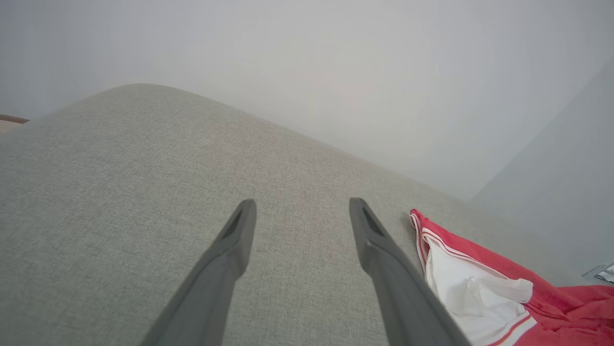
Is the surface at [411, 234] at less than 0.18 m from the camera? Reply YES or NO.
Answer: NO
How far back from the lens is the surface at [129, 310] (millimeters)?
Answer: About 157 mm.
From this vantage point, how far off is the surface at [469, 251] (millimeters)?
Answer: 304 mm, roughly.
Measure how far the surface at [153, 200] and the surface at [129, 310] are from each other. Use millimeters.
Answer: Best guess: 96 mm.
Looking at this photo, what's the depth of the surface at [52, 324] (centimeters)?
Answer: The depth is 13.6 cm.
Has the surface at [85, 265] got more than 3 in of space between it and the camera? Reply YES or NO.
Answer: YES
